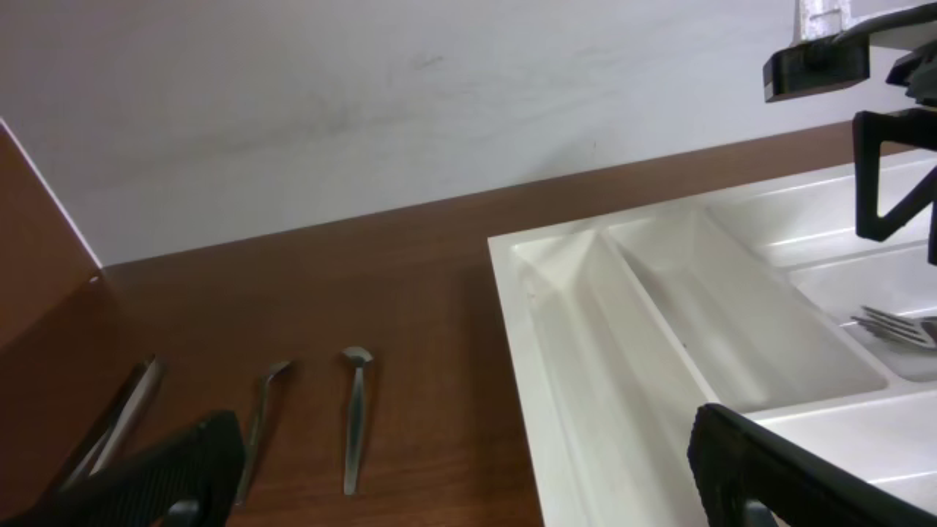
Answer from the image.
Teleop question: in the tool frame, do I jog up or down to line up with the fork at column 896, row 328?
To aim directly at the fork at column 896, row 328, the end effector must shift, in its own frame, down.
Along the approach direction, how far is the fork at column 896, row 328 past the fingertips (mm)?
Roughly 185 millimetres.
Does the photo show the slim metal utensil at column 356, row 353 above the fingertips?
Yes.
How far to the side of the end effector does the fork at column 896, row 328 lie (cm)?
27.6 centimetres to the right.
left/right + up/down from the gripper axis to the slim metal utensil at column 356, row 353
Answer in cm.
Move 9.4 centimetres to the left and 16.7 centimetres down.
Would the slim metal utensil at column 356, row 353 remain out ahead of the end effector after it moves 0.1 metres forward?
yes
